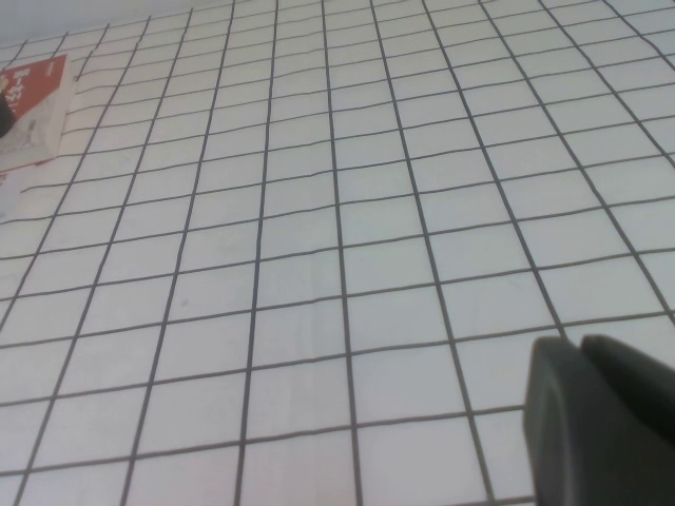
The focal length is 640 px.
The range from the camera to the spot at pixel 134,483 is 26 centimeters.
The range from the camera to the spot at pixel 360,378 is 28 centimeters.
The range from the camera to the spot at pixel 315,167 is 42 centimeters.
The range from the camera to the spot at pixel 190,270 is 36 centimeters.
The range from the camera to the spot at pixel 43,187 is 46 centimeters.
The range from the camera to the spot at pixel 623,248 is 31 centimeters.
